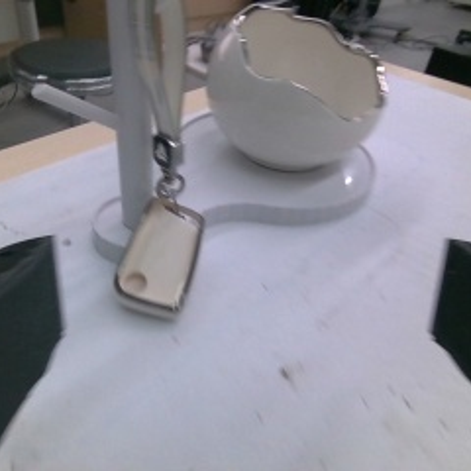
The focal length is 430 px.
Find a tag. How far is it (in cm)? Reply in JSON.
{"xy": [161, 258], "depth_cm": 24.1}
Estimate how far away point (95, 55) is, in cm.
113.3
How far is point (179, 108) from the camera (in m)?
0.220
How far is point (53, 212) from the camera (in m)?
0.297
